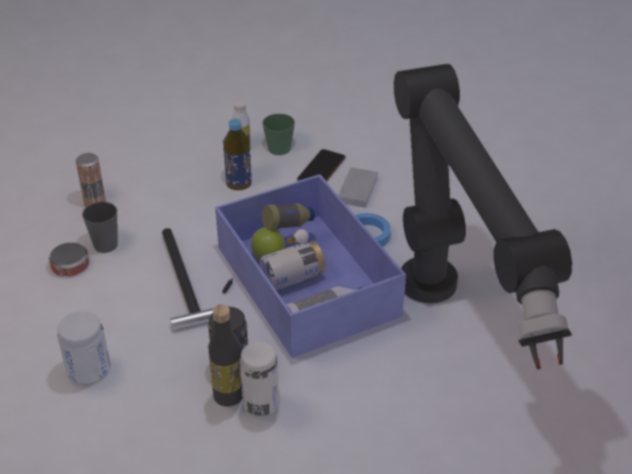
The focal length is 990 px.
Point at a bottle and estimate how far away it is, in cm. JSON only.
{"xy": [237, 157], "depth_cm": 235.3}
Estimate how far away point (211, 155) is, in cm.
253.0
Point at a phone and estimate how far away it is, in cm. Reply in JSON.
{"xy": [323, 165], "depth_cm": 248.3}
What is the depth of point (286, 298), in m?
2.13
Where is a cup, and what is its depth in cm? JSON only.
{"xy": [102, 225], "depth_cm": 217.8}
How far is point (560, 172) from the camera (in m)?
2.47
